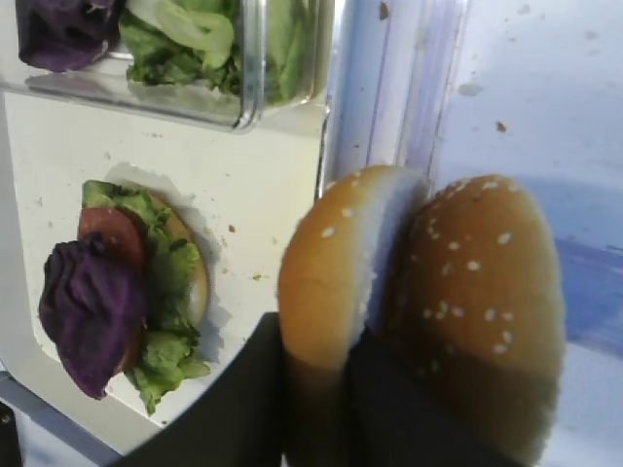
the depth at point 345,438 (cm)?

around 8.8 cm

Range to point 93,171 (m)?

around 0.275 m

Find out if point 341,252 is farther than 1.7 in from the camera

yes

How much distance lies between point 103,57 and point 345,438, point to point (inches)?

around 9.0 in

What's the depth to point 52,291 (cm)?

around 22.7 cm

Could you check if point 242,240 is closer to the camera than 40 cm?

yes

